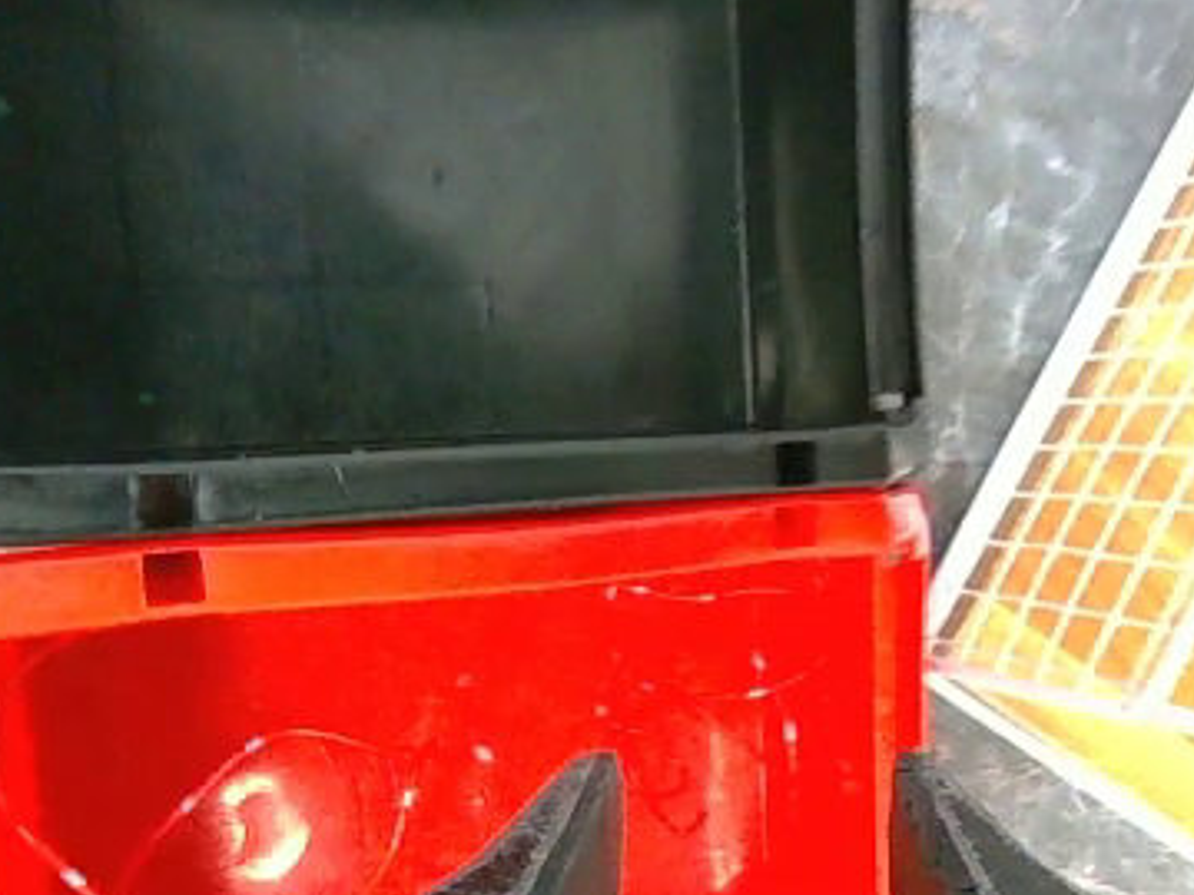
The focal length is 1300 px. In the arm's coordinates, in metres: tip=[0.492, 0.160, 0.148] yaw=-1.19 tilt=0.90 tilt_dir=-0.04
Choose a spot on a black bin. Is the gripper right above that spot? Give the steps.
Black bin: at (257, 177)
Spot straight below the gripper: (471, 675)
Error right in the image ~ -0.038 m
Error up in the image ~ 0.092 m
Image right, in the arm's axes = (cos(yaw), sin(yaw)) = (cos(-1.19), sin(-1.19)) = (0.372, -0.928)
Image up, in the arm's axes = (-sin(yaw), cos(yaw)) = (0.928, 0.372)
Move = error right * image right + error up * image up = -0.038 * (0.372, -0.928) + 0.092 * (0.928, 0.372) = (0.071, 0.069) m
Goal = tip + move = (0.492, 0.160) + (0.071, 0.069) = (0.563, 0.229) m
Distance to move = sqrt(0.071**2 + 0.069**2) = 0.099 m
Lined up (within 0.02 m)? 0.099 >= 0.02, so no
